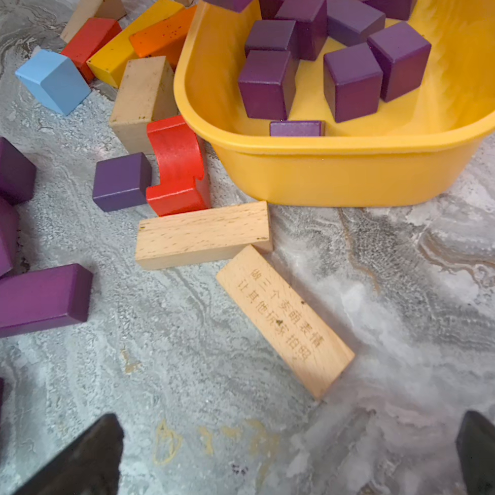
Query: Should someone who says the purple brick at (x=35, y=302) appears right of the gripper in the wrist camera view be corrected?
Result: yes
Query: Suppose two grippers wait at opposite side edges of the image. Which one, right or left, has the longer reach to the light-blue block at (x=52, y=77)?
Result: right
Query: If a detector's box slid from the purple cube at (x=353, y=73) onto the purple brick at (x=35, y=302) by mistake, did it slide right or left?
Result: left
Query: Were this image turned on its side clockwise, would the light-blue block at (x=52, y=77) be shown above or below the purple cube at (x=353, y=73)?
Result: above
